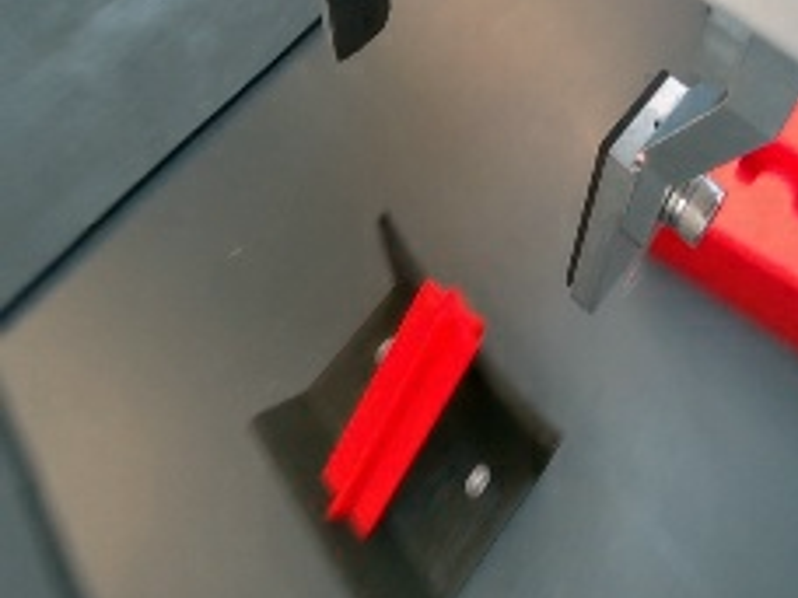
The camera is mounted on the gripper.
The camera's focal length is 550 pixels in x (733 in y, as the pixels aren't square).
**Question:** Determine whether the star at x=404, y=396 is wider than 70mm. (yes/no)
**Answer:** No.

